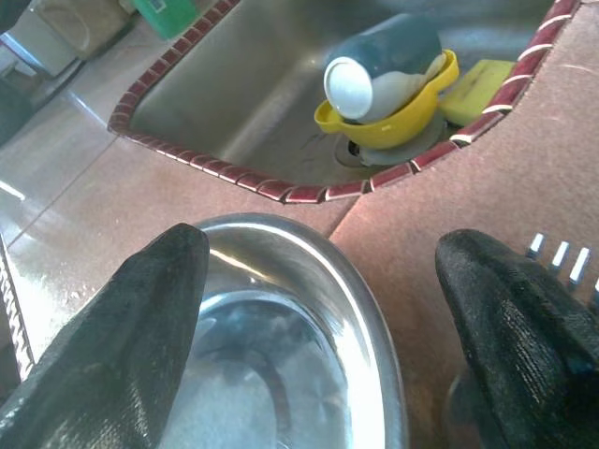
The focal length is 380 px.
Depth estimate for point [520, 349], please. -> 6.6 centimeters
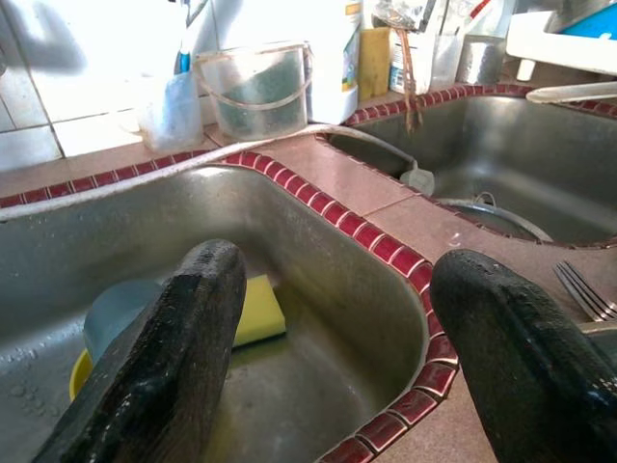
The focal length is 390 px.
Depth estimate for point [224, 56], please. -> 36.5 centimeters
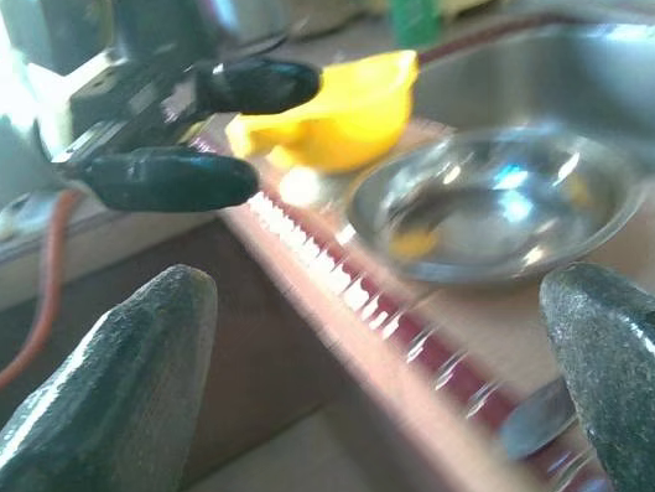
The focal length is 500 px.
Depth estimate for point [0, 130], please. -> 27.0 centimeters
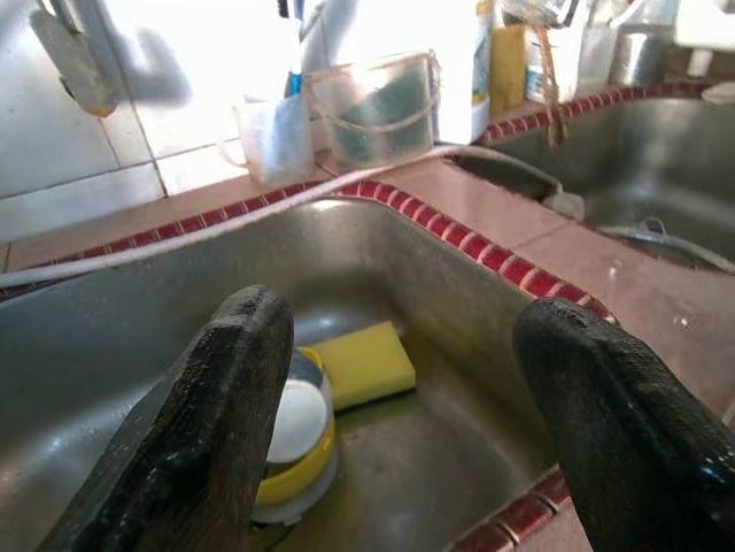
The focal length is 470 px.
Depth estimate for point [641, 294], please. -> 26.5 centimeters
